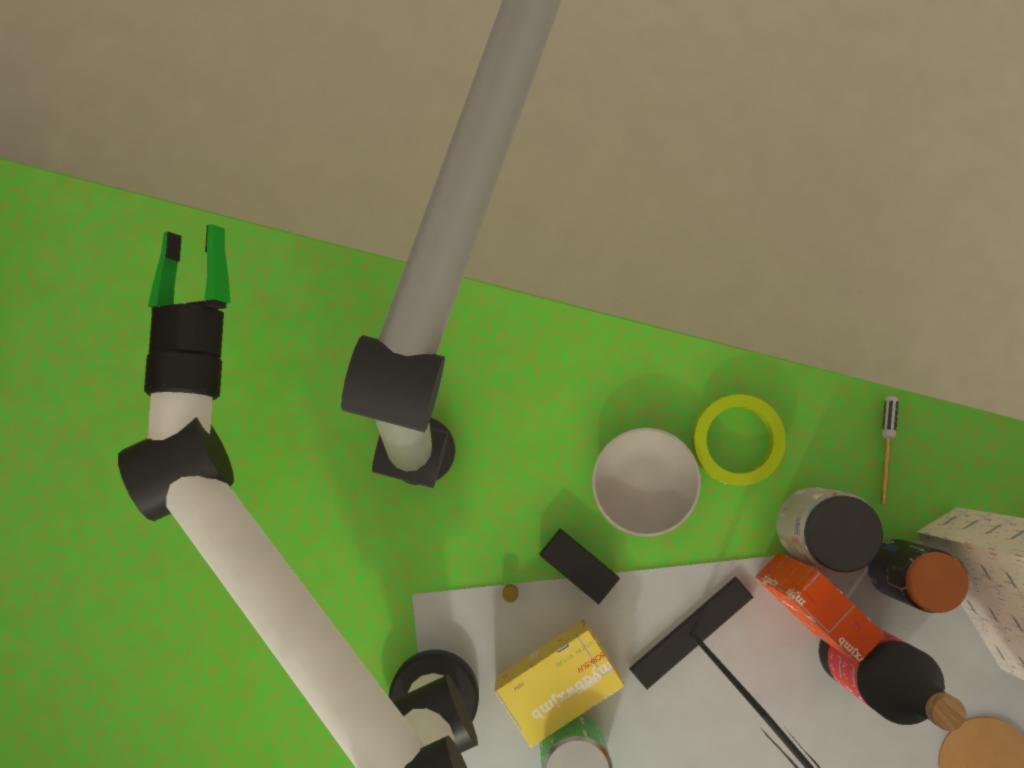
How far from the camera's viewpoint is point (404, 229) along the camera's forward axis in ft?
6.566

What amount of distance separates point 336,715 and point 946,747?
724mm

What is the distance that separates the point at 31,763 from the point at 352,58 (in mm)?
1225

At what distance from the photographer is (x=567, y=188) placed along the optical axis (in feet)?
6.574

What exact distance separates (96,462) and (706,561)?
27.92 inches

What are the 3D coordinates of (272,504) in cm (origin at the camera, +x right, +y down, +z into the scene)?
(-27.5, 13.8, 135.4)

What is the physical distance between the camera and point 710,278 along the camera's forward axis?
199.7 centimetres

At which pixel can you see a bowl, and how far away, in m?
(646, 482), 1.350 m

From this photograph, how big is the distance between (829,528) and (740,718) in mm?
270

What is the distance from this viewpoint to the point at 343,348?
136.1cm

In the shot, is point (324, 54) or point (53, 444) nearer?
point (53, 444)

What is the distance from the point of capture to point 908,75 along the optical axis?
2011 mm

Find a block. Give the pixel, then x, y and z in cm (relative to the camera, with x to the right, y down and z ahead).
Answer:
(579, 566), at (7.6, 20.4, 132.1)

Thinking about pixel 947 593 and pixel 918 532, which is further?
pixel 918 532

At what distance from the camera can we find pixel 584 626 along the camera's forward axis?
1300mm

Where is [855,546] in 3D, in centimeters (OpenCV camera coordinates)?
(35.4, 16.7, 121.6)

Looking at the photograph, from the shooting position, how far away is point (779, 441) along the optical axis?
52.44 inches

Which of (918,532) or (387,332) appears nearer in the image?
(387,332)

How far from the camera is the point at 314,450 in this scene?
1357mm
